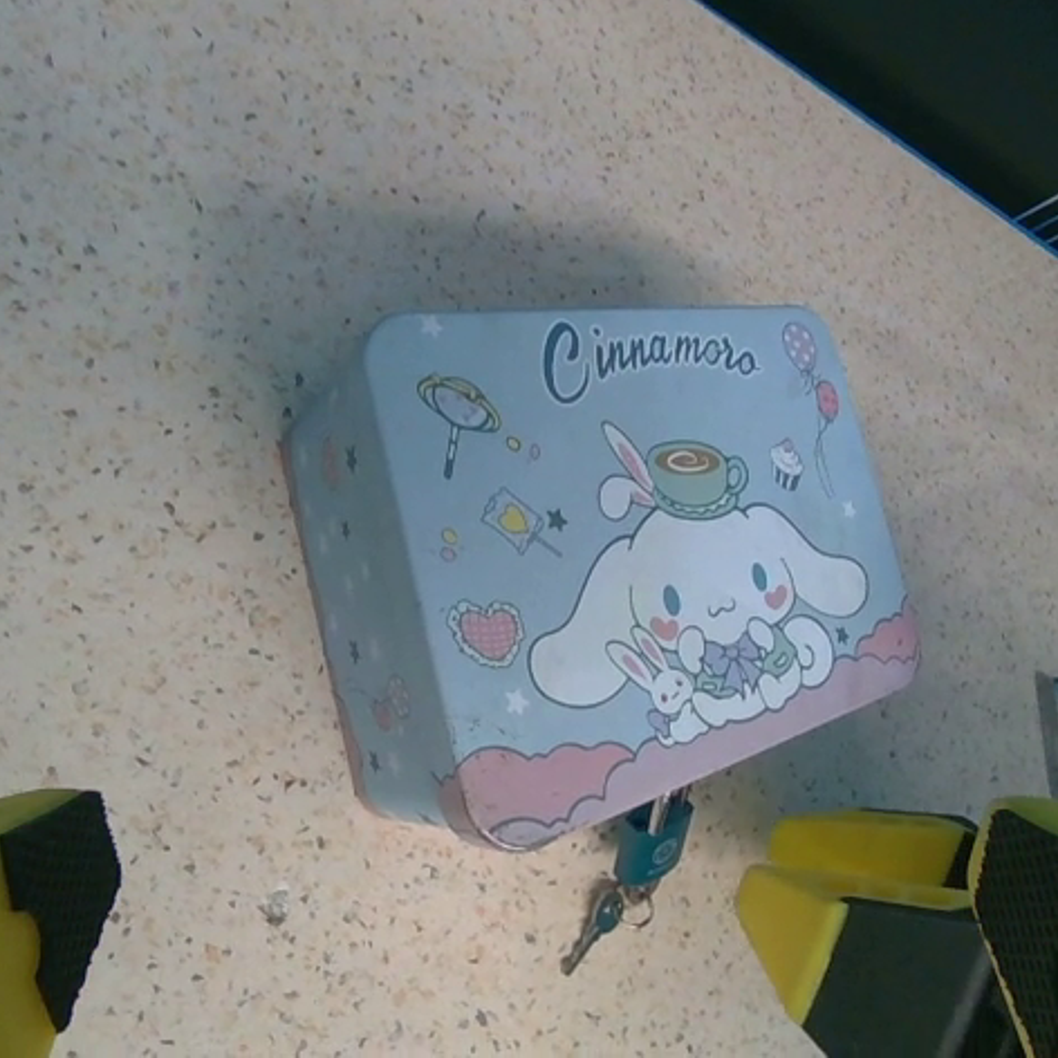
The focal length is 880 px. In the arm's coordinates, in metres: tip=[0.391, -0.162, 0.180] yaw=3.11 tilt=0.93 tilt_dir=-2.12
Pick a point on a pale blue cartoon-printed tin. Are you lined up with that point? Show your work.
Pale blue cartoon-printed tin: at (601, 559)
Going straight down, the gripper lands at: (186, 803)
Error right in the picture ~ 0.078 m
Error up in the picture ~ 0.060 m
Picture right, in the arm's axes = (cos(yaw), sin(yaw)) = (cos(3.11), sin(3.11)) = (-1.000, 0.032)
Picture up, in the arm's axes = (-sin(yaw), cos(yaw)) = (-0.032, -1.000)
Move = error right * picture right + error up * picture up = 0.078 * (-1.000, 0.032) + 0.060 * (-0.032, -1.000) = (-0.080, -0.058) m
Target = tip + move = (0.391, -0.162) + (-0.080, -0.058) = (0.311, -0.220) m
Distance to move = sqrt((-0.080)**2 + (-0.058)**2) = 0.099 m
Lined up (within 0.02 m)? 0.099 >= 0.02, so no
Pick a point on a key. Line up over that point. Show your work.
Key: at (606, 913)
Going straight down, the gripper lands at: (186, 803)
Error right in the picture ~ 0.134 m
Error up in the picture ~ -0.035 m
Picture right, in the arm's axes = (cos(yaw), sin(yaw)) = (cos(3.11), sin(3.11)) = (-1.000, 0.032)
Picture up, in the arm's axes = (-sin(yaw), cos(yaw)) = (-0.032, -1.000)
Move = error right * picture right + error up * picture up = 0.134 * (-1.000, 0.032) + (-0.035) * (-0.032, -1.000) = (-0.133, 0.039) m
Target = tip + move = (0.391, -0.162) + (-0.133, 0.039) = (0.258, -0.123) m
Distance to move = sqrt((-0.133)**2 + 0.039**2) = 0.139 m
Lined up before moving (within 0.02 m)? 0.139 >= 0.02, so no
